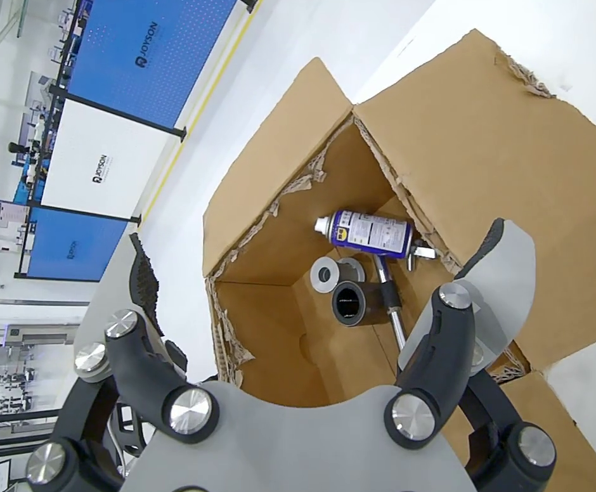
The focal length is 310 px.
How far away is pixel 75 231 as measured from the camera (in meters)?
3.663

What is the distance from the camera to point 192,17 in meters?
2.276

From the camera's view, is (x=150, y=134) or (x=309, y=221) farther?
(x=150, y=134)

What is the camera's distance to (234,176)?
1.387 ft

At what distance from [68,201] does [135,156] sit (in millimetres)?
915

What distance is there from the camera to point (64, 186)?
3135 millimetres

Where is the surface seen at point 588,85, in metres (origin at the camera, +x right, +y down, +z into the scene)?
(0.283, -0.153, 0.251)

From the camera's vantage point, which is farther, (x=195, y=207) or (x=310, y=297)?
(x=195, y=207)

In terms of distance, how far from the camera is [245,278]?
463 millimetres

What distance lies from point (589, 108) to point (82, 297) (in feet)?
17.983

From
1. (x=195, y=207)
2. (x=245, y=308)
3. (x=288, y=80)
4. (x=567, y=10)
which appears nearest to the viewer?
(x=567, y=10)

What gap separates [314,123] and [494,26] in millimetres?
263

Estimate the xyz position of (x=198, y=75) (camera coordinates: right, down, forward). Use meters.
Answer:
(-0.948, -1.535, 2.670)

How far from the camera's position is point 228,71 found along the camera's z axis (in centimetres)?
259.9

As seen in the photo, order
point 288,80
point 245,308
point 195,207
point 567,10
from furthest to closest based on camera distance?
point 195,207
point 288,80
point 245,308
point 567,10

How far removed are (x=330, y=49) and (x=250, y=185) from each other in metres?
1.594

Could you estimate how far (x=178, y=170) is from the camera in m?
3.068

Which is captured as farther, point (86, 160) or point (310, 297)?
point (86, 160)

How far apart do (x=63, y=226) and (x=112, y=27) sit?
236.1 cm

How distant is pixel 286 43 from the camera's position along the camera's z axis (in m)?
1.941

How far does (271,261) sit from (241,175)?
0.128m

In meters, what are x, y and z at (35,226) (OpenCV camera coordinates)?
(-2.915, -0.200, 3.421)

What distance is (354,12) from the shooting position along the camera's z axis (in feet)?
4.860
